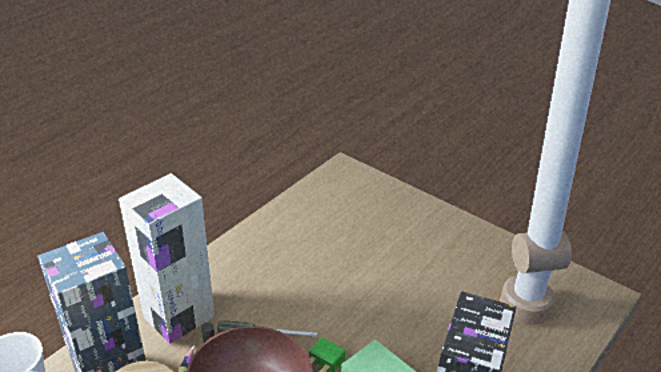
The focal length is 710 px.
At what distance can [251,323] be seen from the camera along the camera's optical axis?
0.971 metres

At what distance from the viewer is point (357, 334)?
3.159 ft

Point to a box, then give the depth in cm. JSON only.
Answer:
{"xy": [169, 256], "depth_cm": 85.8}

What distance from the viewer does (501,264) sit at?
3.546 feet

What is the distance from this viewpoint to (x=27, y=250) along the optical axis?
229.8 centimetres

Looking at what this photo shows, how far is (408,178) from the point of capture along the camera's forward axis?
267.0 cm

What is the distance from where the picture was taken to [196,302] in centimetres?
93.5

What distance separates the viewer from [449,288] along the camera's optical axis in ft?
3.402

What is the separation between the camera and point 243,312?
987mm

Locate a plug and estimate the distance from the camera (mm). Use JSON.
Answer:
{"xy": [327, 355], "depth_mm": 906}

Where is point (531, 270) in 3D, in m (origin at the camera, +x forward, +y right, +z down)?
(0.926, 0.257, 0.109)
